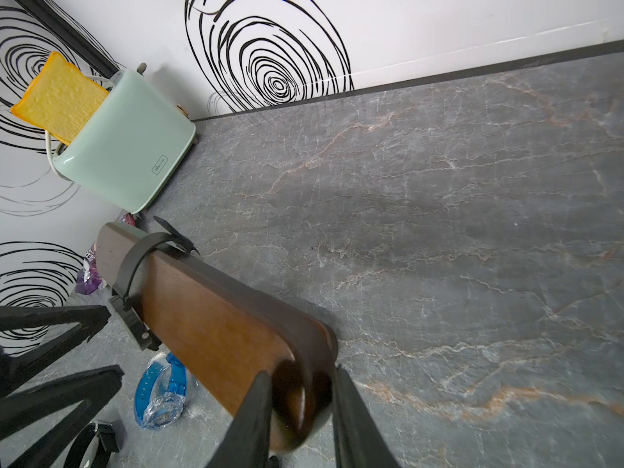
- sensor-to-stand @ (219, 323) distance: 115 millimetres
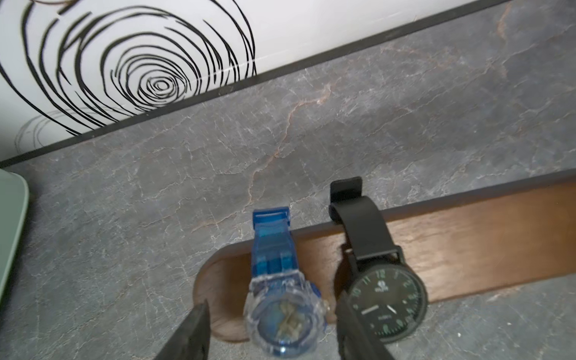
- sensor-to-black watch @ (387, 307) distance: 128 millimetres
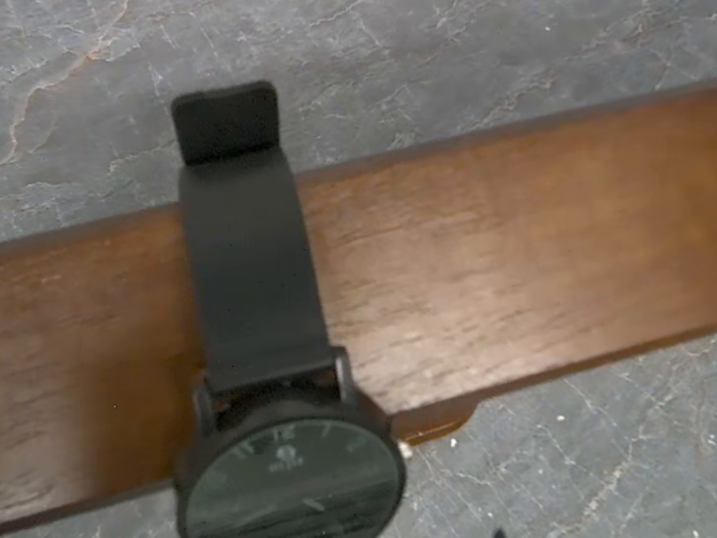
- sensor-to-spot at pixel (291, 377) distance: 96 millimetres
